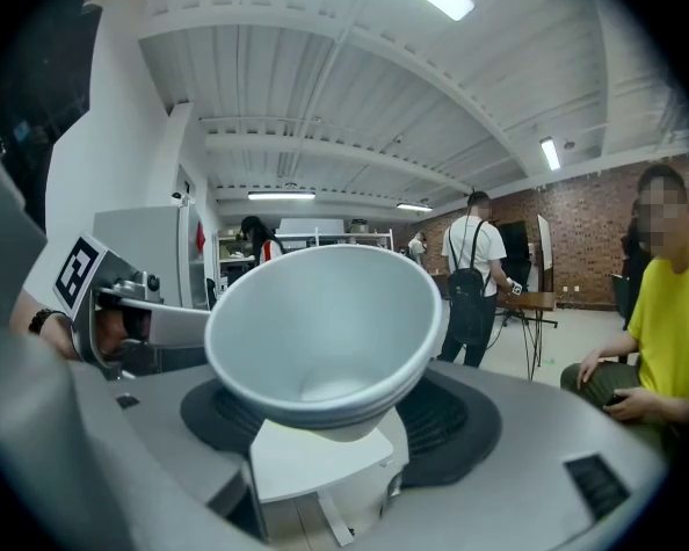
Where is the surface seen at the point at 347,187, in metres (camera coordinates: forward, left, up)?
(3.702, -0.081, 1.996)

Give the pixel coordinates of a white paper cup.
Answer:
[323,325]

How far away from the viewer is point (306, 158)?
2.466 meters

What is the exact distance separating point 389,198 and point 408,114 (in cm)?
293.8

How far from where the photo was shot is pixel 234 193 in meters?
3.016

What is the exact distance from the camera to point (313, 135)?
6.357ft

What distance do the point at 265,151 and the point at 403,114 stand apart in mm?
1965

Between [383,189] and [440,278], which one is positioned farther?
[440,278]

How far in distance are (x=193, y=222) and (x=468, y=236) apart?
175.5 cm

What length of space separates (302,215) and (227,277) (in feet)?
7.396

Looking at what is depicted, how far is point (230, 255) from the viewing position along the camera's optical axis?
3008 millimetres

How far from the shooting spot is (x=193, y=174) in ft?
4.324

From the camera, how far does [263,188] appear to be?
3236mm

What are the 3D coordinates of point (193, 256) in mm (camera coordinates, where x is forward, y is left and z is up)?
(708, 766, 91)

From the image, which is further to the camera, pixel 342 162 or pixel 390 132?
pixel 342 162

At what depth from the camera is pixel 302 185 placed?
3.378 m

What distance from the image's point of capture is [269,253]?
1.301 metres
